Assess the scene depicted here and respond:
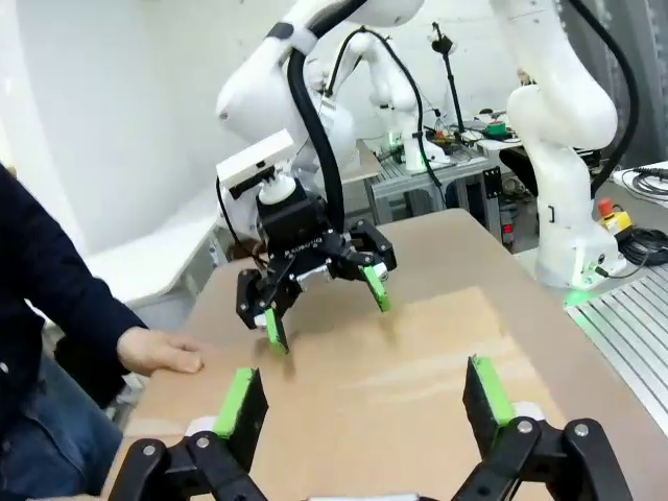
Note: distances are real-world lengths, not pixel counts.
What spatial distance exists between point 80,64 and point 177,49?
1.185 meters

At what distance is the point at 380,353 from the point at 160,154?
99.53 inches

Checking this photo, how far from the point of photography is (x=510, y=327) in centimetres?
43.3

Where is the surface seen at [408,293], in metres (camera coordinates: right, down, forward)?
(0.112, 0.057, 0.566)

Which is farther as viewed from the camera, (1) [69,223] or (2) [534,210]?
(2) [534,210]

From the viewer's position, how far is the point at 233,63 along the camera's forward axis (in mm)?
2654

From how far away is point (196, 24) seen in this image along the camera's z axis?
2481mm

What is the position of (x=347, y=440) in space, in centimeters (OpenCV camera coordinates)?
(0.9, 12.6, 23.8)

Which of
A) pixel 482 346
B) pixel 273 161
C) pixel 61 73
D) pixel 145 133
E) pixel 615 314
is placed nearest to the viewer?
pixel 482 346

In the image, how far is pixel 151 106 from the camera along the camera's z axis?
233.2cm

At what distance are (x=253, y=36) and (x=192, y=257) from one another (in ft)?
7.703

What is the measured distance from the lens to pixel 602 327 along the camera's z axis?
53.7 centimetres

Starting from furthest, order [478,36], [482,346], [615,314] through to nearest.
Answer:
[478,36] > [615,314] > [482,346]

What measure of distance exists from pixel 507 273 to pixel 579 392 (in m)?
0.254

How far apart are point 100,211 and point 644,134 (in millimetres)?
3973

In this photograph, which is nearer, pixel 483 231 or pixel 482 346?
pixel 482 346

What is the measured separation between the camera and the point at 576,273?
628mm

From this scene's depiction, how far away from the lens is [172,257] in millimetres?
1024

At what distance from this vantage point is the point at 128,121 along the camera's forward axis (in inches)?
79.38

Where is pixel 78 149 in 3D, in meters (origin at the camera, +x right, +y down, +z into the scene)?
(-1.251, -0.520, 1.513)

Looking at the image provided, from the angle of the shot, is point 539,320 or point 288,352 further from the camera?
point 539,320

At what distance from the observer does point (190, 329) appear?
62.8 cm

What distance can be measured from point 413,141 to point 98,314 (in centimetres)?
156.7
